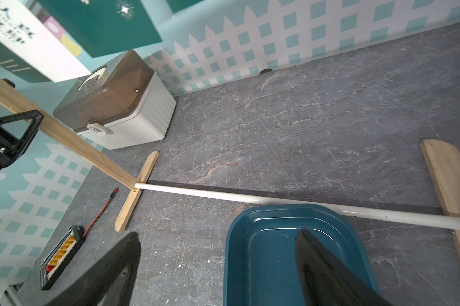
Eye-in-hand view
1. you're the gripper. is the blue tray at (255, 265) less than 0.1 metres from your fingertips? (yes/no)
No.
